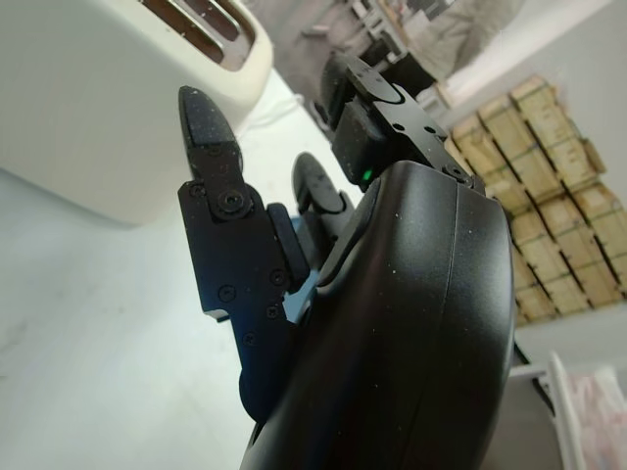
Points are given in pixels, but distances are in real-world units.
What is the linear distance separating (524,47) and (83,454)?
12.224 ft

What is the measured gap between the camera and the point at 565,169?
8.523 feet

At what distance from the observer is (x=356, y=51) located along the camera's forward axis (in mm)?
3356

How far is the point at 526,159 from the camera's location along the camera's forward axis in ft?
8.867

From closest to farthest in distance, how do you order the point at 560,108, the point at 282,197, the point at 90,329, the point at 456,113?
the point at 90,329, the point at 282,197, the point at 560,108, the point at 456,113

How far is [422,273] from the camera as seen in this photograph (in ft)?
0.201

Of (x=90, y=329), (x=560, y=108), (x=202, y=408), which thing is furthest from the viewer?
(x=560, y=108)

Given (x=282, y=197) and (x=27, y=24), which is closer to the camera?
(x=27, y=24)

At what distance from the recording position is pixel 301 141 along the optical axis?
0.529m

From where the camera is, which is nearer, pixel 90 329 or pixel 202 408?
pixel 90 329

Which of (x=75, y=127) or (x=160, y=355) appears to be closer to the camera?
(x=75, y=127)

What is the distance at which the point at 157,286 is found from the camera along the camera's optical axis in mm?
244

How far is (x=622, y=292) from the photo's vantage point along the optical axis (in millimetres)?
2586

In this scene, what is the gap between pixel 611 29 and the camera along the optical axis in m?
2.259

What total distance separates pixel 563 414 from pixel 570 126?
8.136 ft

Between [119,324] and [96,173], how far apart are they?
0.107m

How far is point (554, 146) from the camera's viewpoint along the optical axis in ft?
8.473

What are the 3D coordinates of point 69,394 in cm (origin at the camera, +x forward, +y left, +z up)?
(17.8, 14.5, -10.0)

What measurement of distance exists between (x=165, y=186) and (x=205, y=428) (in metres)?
0.183

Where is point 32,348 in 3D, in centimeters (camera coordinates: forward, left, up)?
(17.6, 16.6, -7.1)

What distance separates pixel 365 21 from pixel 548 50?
1.807m

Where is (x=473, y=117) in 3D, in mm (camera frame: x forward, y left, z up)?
(2827, -1619, 1097)

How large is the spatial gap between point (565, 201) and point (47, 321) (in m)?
3.536
